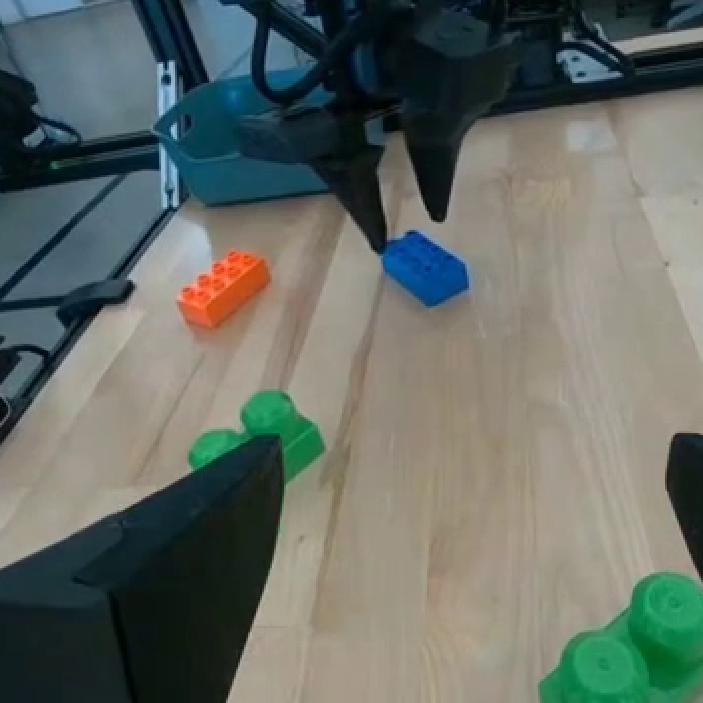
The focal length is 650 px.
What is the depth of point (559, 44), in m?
0.624
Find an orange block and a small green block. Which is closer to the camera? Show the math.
Orange block: at (223, 288), depth ≈ 44.0 cm
Small green block: at (273, 418), depth ≈ 30.9 cm
Compare the depths: 30.9 < 44.0
Closer to the camera: small green block
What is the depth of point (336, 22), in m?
0.334
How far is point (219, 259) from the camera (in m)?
0.515
